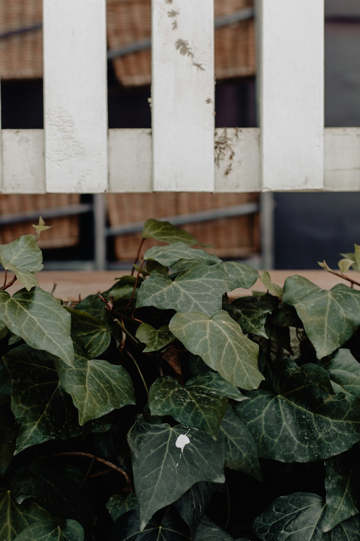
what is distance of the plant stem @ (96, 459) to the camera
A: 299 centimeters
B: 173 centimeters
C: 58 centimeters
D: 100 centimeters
C
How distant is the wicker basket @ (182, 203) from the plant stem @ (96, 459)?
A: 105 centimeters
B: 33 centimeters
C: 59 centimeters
A
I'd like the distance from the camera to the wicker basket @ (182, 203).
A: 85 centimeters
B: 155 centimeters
B
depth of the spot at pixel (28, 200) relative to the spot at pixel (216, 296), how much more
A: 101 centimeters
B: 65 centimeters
A
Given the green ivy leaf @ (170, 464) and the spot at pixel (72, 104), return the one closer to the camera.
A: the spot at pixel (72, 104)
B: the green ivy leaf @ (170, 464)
B
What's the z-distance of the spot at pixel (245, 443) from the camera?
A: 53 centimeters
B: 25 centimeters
A
